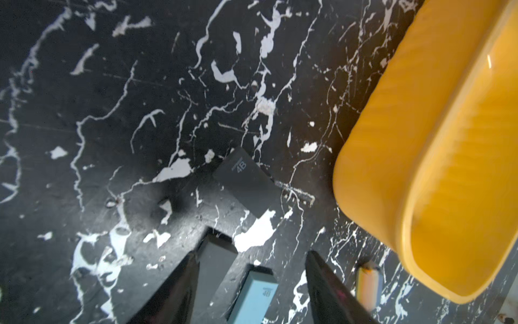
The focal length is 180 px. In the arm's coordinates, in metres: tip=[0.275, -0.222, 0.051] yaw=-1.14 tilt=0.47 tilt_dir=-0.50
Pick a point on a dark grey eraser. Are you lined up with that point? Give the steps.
Dark grey eraser: pixel (215, 260)
Going straight down, the gripper lands at: (233, 221)
Offset right in the image ≈ -0.015 m
Offset up in the image ≈ -0.019 m
Image right, in the arm's axes = (cos(yaw), sin(yaw)) = (cos(-1.14), sin(-1.14)) = (0.418, -0.909)
Image up, in the arm's axes = (-sin(yaw), cos(yaw)) = (0.909, 0.418)
Move = offset right × image right + offset up × image up = -0.015 × (0.418, -0.909) + (-0.019) × (0.909, 0.418) = (-0.024, 0.006) m
New position = tip + move = (0.275, -0.222) + (-0.024, 0.006) = (0.251, -0.216) m
Distance to move = √((-0.024)² + 0.006²) = 0.025 m
Lined up (within 0.02 m)? 0.025 ≥ 0.02, so no
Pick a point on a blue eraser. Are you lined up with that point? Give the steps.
Blue eraser: pixel (255, 294)
Going straight down, the gripper lands at: (233, 221)
Offset right in the image ≈ 0.013 m
Offset up in the image ≈ -0.055 m
Image right, in the arm's axes = (cos(yaw), sin(yaw)) = (cos(-1.14), sin(-1.14)) = (0.418, -0.909)
Image up, in the arm's axes = (-sin(yaw), cos(yaw)) = (0.909, 0.418)
Move = offset right × image right + offset up × image up = 0.013 × (0.418, -0.909) + (-0.055) × (0.909, 0.418) = (-0.045, -0.035) m
New position = tip + move = (0.275, -0.222) + (-0.045, -0.035) = (0.230, -0.257) m
Distance to move = √((-0.045)² + (-0.035)²) = 0.057 m
Lined up (within 0.02 m)? 0.057 ≥ 0.02, so no
